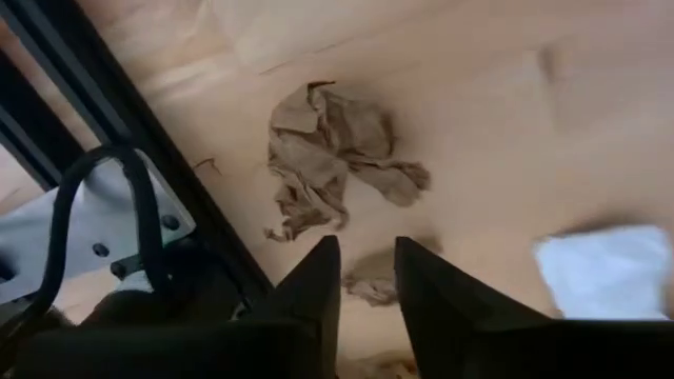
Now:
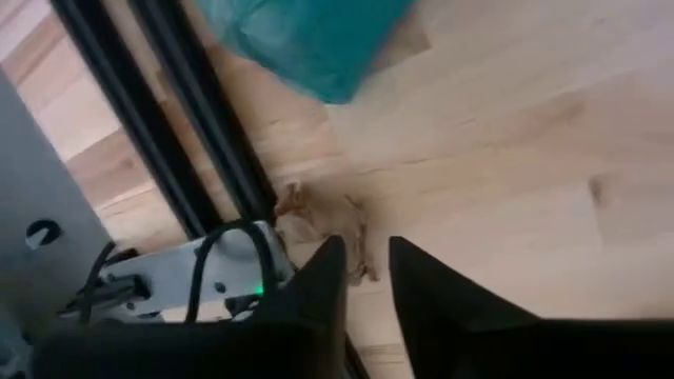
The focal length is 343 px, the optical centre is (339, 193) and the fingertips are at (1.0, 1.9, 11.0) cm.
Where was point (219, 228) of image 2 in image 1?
[79, 162]
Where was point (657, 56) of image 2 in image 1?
out of view
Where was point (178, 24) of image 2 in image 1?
out of view
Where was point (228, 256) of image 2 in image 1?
[105, 201]
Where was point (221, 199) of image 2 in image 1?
[83, 132]
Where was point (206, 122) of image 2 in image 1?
[28, 18]
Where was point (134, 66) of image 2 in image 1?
out of view
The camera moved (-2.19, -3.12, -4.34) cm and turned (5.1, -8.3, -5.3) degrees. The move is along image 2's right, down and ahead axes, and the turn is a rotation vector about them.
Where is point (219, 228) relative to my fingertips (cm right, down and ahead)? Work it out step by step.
In image 1: (79, 162)
Lens distortion: small
With the camera's turn undone = (79, 162) rotated by (-5.1, 8.3, 5.3) degrees = (153, 175)
Parallax in x = 153 - 219 = -66 px
Pixels from centre = 153 - 339 = -186 px
Depth = (focal length * move right - pixels from centre * move ahead) / parallax = (343 * (-2.19) - (-186) * (-4.34)) / (-66) = (-751.17 - 807.24) / (-66) = -1558.41 / (-66) = 23.6 cm
Right of the camera = (x - centre x) * depth / focal length = (219 - 339) * 23.6 / 343 = -8.3 cm
Down from the camera = (y - centre y) * depth / focal length = (228 - 193) * 23.6 / 343 = 2.4 cm
From the fingertips = (right, down, depth) - fingertips = (-8.3, 2.4, 23.6) - (1.0, 1.9, 11.0) = (-9.3, 0.5, 12.6) cm
Would the fingertips close on that exact spot? no
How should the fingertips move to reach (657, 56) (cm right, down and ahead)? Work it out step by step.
In image 1: out of view, so can't triangulate
Depth by eye ≈ 14.5 cm
Right of the camera ≈ 13.6 cm
Down from the camera ≈ -5.9 cm
From the fingertips = (right, down, depth) - fingertips = (13.6, -5.9, 14.5) - (1.0, 1.9, 11.0) = (12.6, -7.8, 3.5) cm
Would the fingertips close on that exact spot? no
